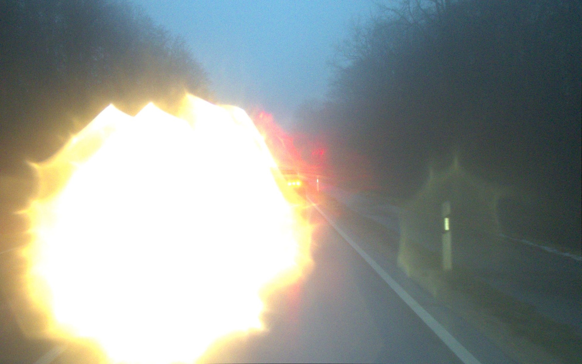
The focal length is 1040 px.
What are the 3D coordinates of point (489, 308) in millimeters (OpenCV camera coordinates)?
(2174, 1403, 11265)

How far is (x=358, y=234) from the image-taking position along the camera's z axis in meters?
25.4

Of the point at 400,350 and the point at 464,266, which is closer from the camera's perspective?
the point at 400,350

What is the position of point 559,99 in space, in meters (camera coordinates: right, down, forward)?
(9.24, -2.67, 35.55)

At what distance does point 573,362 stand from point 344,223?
16.8 meters

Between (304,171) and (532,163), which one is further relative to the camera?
(532,163)

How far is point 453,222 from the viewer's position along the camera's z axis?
50.3 ft

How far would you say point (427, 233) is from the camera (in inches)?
609

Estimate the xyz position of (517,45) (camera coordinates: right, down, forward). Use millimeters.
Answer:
(7821, -4533, 35608)

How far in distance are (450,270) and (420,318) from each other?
4.62 metres

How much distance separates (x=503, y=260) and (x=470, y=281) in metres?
0.91

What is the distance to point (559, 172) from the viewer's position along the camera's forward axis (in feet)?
113

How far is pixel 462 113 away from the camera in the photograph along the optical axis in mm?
54872

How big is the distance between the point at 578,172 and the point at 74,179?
29182 millimetres

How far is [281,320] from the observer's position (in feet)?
82.1

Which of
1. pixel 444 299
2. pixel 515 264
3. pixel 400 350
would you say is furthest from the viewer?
pixel 515 264

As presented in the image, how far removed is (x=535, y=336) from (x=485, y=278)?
581cm

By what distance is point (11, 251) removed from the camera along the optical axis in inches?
765

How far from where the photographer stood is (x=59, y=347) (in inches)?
326

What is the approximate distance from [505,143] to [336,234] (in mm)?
23019

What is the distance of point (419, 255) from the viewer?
17.9 m

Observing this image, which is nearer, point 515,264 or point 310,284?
point 515,264

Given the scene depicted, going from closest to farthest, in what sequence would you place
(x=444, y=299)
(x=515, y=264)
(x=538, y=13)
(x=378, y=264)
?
(x=444, y=299)
(x=515, y=264)
(x=378, y=264)
(x=538, y=13)
